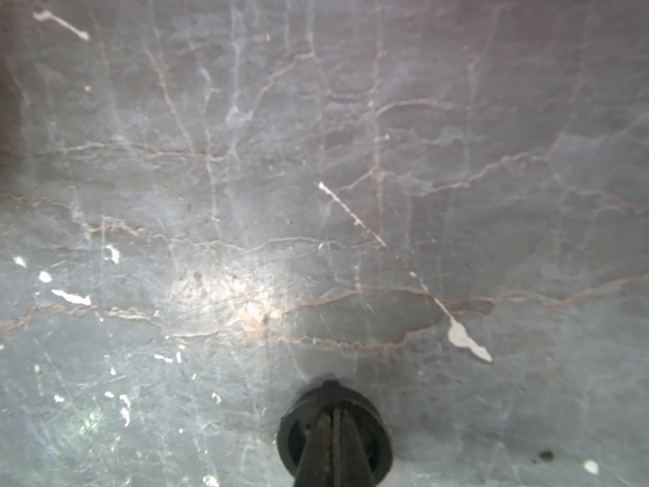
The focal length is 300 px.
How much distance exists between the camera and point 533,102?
69 millimetres

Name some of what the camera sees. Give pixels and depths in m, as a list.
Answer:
- black plug [289, 442]: 0.096 m

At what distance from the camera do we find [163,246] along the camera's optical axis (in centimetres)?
9.2

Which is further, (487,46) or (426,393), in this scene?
(426,393)

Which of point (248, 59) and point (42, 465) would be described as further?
point (42, 465)

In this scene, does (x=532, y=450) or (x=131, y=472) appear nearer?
(x=532, y=450)

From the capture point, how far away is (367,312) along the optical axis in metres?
0.087

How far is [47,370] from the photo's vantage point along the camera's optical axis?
10.9cm

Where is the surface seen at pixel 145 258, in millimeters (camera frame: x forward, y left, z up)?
(93, 55, -4)

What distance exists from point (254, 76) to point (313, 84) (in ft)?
0.050

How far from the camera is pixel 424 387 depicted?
3.52 inches

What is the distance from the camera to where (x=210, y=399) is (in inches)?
4.01

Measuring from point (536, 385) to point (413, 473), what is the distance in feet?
0.156

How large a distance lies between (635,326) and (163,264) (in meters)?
0.133

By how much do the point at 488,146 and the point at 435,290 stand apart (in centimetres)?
3.7

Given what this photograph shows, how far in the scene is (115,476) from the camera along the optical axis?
11.7 cm

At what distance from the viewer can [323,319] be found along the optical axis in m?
0.089

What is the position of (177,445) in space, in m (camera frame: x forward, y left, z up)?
(0.109, 0.053, -0.068)
